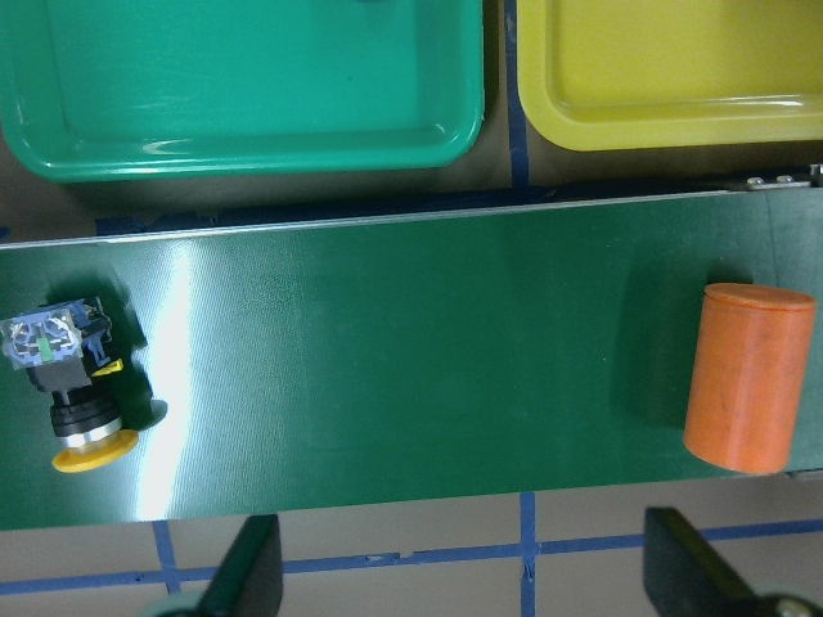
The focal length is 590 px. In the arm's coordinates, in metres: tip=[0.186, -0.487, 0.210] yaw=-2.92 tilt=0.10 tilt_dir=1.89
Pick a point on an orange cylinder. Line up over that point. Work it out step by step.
Orange cylinder: at (755, 327)
Going straight down, the gripper lands at: (435, 370)
Offset right in the image ≈ 0.143 m
Offset up in the image ≈ 0.027 m
Image right, in the arm's axes = (cos(yaw), sin(yaw)) = (cos(-2.92), sin(-2.92)) = (-0.976, -0.220)
Image up, in the arm's axes = (-sin(yaw), cos(yaw)) = (0.220, -0.976)
Move = offset right · image right + offset up · image up = 0.143 · (-0.976, -0.220) + 0.027 · (0.220, -0.976) = (-0.134, -0.058) m
Goal = tip + move = (0.186, -0.487) + (-0.134, -0.058) = (0.052, -0.545) m
Distance to move = √((-0.134)² + (-0.058)²) = 0.146 m
Already lined up (within 0.02 m)? 0.146 ≥ 0.02, so no
